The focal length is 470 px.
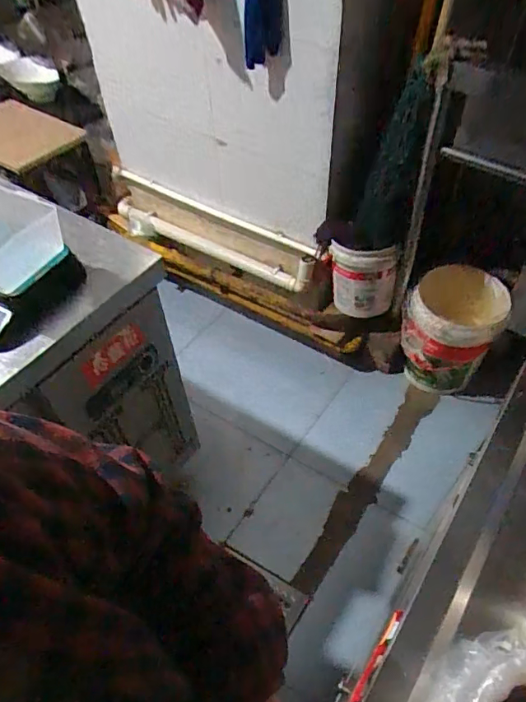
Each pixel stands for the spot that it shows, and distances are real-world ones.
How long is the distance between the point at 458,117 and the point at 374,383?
785 millimetres

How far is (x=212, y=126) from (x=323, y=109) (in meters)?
0.460

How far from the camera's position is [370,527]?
1316 mm

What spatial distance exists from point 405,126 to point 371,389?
76.0cm

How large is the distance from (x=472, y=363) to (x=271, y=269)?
75.5 cm

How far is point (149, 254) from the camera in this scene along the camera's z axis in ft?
3.329

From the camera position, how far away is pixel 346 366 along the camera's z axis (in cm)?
171.7

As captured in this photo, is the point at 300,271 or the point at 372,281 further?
the point at 300,271

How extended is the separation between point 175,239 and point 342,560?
130.4 cm

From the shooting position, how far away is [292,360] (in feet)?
5.762

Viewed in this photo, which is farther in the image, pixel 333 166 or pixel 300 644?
pixel 333 166

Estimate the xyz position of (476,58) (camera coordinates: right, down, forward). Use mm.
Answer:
(469, -595, 1147)

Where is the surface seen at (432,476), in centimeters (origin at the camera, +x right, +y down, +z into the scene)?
(53.9, 40.4, 139.1)

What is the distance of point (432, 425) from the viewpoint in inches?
59.41

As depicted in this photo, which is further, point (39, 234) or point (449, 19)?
point (449, 19)

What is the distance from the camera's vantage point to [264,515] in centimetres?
137.7

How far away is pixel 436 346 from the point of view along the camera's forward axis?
4.841 ft

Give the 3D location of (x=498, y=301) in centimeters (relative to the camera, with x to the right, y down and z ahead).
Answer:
(76.7, -13.9, 152.6)

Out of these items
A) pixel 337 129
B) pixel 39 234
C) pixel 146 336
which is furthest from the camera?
pixel 337 129

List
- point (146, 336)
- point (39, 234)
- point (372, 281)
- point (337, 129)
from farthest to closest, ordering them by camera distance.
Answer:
1. point (372, 281)
2. point (337, 129)
3. point (146, 336)
4. point (39, 234)

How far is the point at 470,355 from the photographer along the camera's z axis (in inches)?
57.77

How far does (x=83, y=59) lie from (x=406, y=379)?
4.818ft

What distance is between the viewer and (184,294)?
6.587 feet
